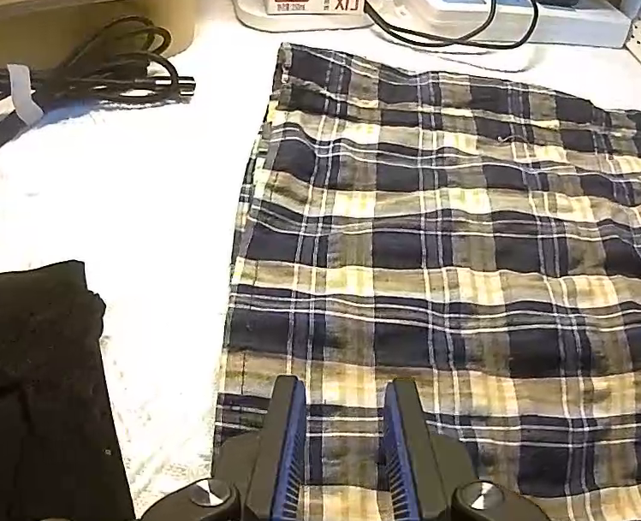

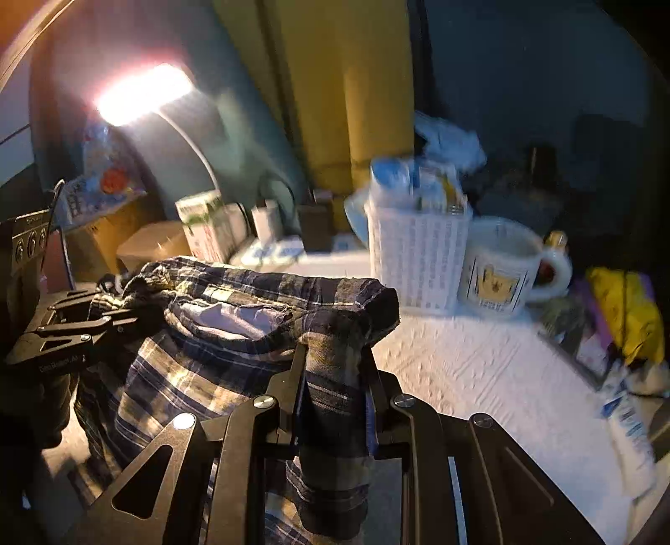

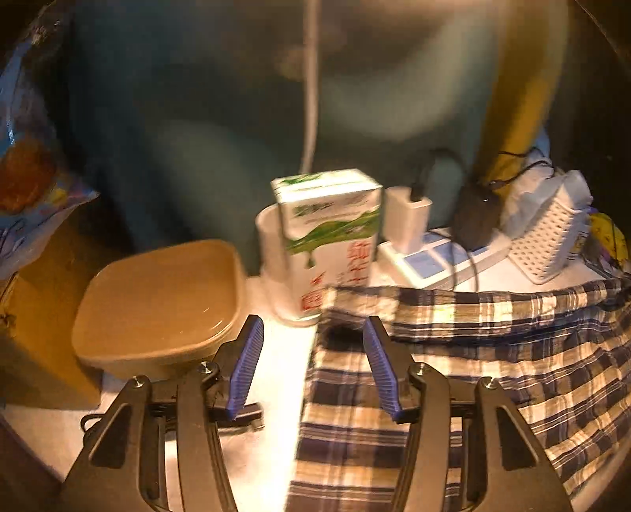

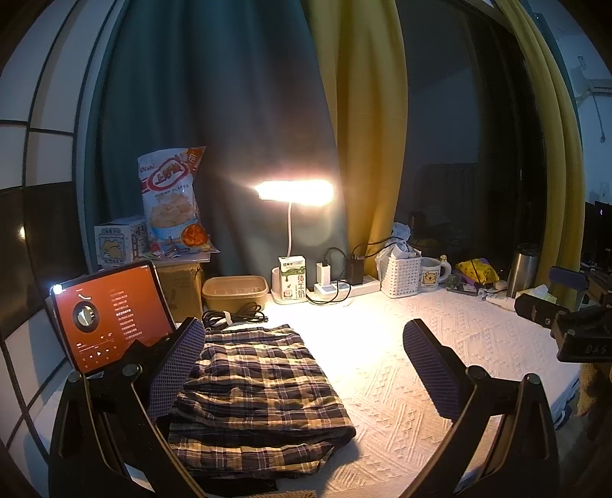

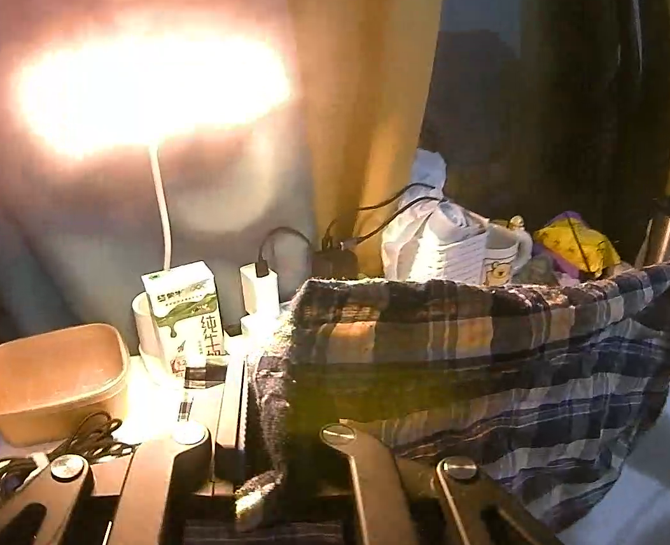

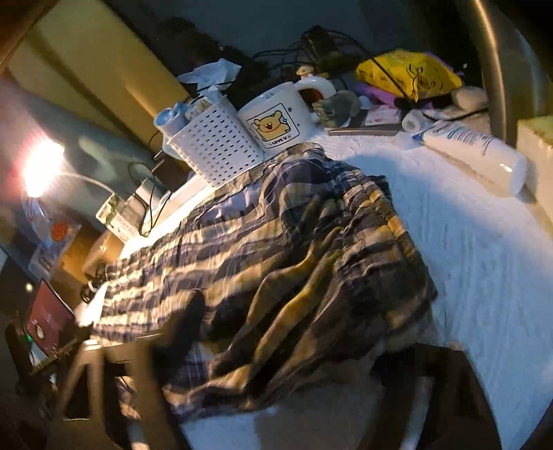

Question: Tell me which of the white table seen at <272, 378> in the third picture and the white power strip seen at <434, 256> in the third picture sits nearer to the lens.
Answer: It looks like the white table is nearer.

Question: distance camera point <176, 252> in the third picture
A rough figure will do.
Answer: 21cm, roughly.

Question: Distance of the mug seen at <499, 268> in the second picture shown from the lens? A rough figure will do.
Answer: Approximately 21cm.

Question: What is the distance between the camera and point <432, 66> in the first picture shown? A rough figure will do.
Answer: 30cm, roughly.

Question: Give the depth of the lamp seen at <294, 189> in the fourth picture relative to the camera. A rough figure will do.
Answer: Estimated at 49cm.

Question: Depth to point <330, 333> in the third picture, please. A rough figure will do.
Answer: Roughly 18cm.

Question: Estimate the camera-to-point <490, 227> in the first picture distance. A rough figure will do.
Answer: 20cm, roughly.

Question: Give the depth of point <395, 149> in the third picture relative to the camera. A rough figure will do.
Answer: Roughly 25cm from the viewpoint.

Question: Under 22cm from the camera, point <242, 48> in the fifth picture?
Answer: nope

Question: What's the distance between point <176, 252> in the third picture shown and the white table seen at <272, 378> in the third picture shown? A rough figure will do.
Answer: 15cm or so.

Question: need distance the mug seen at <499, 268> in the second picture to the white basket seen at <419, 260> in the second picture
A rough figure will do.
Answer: Roughly 8cm.

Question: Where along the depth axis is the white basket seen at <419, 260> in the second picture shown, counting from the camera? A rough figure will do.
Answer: It's roughly 23cm from the lens.

